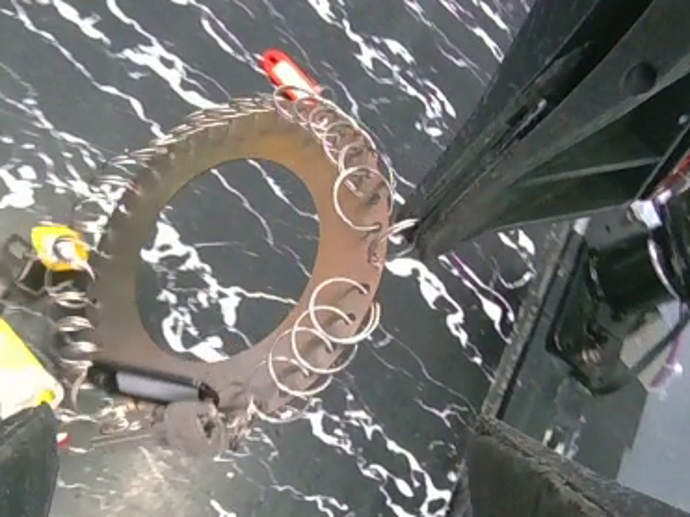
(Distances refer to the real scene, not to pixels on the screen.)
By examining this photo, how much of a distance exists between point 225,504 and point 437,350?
0.195 meters

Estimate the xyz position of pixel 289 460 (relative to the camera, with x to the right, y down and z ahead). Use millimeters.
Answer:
(-31, 113, 401)

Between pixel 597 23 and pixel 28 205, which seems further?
pixel 28 205

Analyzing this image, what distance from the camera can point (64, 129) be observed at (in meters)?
0.390

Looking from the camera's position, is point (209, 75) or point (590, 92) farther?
point (209, 75)

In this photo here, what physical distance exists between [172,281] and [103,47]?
14.5 centimetres

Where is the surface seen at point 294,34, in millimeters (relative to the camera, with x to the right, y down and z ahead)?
(-36, -156, 527)

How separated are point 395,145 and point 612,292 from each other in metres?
0.217

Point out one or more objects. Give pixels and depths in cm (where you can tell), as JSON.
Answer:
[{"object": "flat silvery ring", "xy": [118, 279]}, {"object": "red key", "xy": [287, 71], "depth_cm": 50.2}]

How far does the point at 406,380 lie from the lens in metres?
0.475

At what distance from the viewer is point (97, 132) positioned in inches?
15.82

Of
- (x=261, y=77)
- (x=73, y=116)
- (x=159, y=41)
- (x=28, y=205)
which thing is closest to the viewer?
(x=28, y=205)

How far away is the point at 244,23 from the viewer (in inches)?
19.72

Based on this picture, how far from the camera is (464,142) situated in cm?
23.7

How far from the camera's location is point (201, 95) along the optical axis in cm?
45.6

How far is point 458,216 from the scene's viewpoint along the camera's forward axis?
0.779 ft

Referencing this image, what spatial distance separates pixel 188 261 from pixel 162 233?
0.070ft

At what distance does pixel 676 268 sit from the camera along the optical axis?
56.9 centimetres
